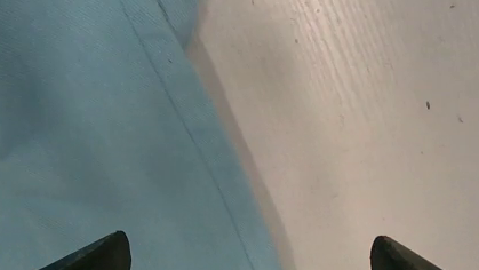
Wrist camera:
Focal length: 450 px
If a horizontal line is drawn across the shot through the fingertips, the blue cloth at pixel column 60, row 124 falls above it.
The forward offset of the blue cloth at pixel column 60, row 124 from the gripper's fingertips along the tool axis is 0.10 metres.
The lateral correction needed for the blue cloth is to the left.
